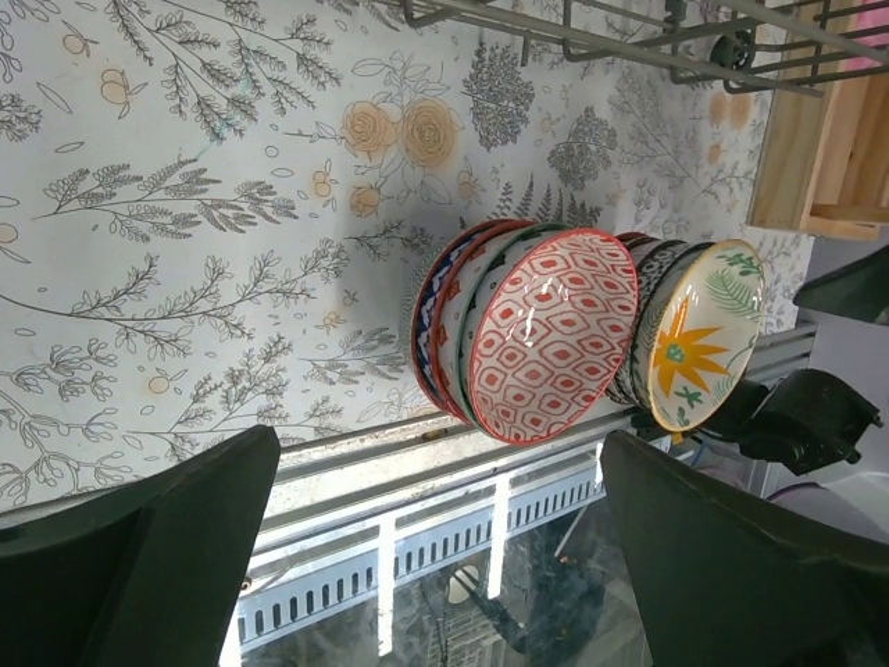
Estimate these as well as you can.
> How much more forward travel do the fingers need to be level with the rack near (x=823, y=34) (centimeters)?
17.5 centimeters
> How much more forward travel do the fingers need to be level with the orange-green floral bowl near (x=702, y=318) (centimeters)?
17.4 centimeters
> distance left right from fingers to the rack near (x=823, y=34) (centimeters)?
17.1 centimeters to the right
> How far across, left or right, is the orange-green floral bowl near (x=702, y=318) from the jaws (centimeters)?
18.5 centimeters to the right
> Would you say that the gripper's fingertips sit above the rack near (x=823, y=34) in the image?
no
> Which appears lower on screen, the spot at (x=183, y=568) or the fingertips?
the spot at (x=183, y=568)
